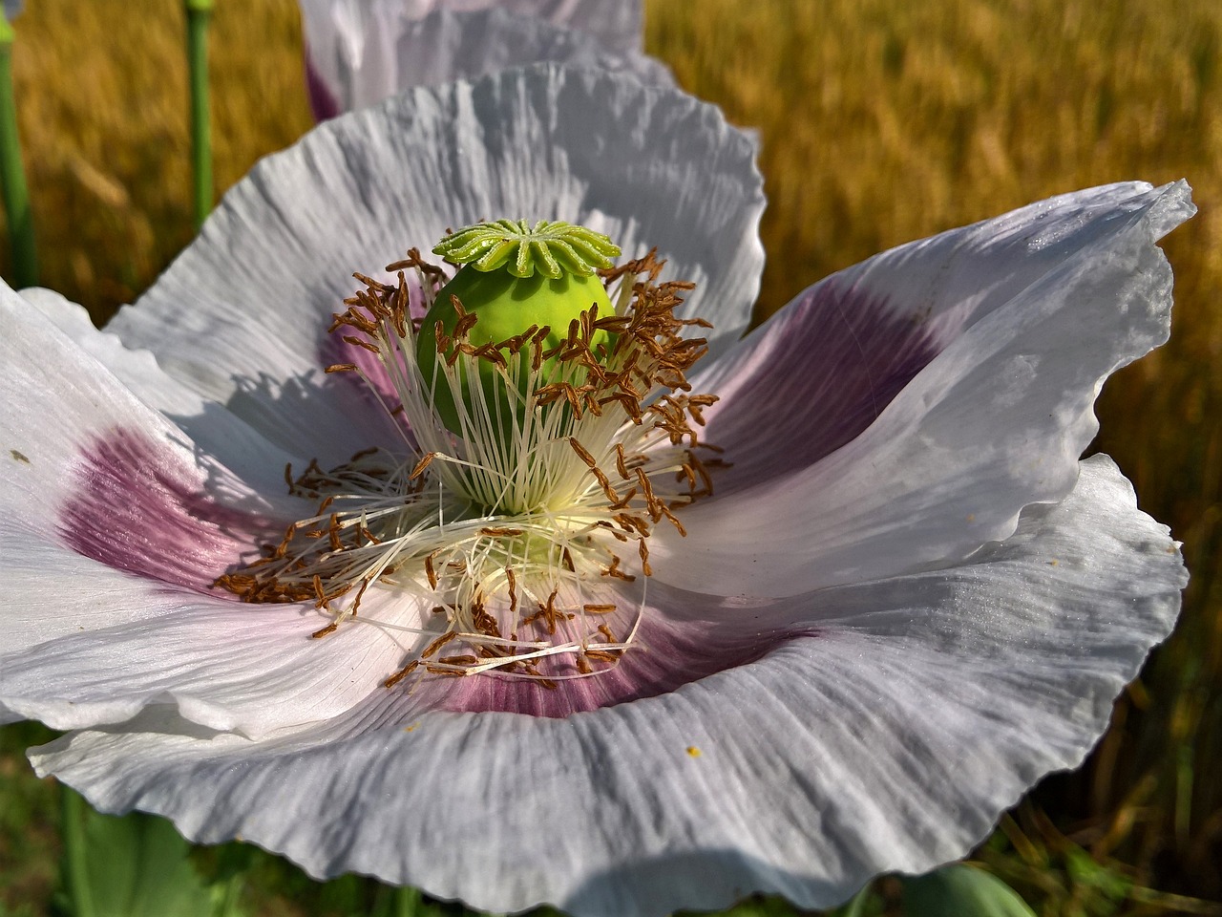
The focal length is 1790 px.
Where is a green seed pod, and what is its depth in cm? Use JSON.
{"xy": [515, 304], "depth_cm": 15.3}
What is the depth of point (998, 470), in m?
0.136
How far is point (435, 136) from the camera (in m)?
0.183
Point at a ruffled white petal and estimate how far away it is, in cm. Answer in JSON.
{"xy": [422, 192], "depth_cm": 18.4}
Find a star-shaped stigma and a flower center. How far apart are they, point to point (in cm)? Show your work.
Star-shaped stigma: at (531, 247), depth ≈ 15.3 cm
Flower center: at (504, 455), depth ≈ 16.3 cm
Gap across the image ≈ 1.8 cm
Depth gap = 16.3 − 15.3 = 1.0 cm
Straight-line distance = √(gap across the image² + depth gap²) = √(1.8² + 1.0²) = 2.1 cm
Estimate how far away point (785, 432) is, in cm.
17.0
